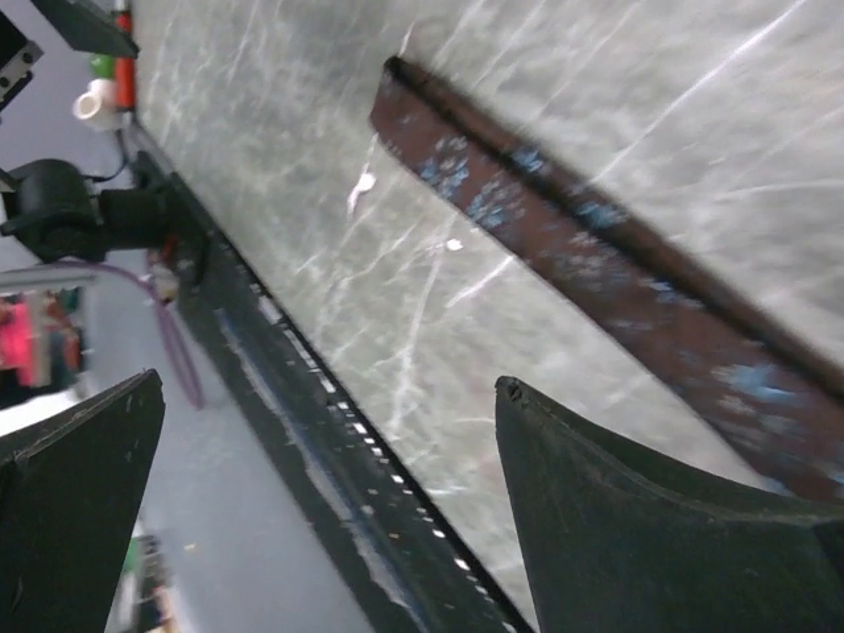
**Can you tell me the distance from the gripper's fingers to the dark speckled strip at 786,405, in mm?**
140 millimetres

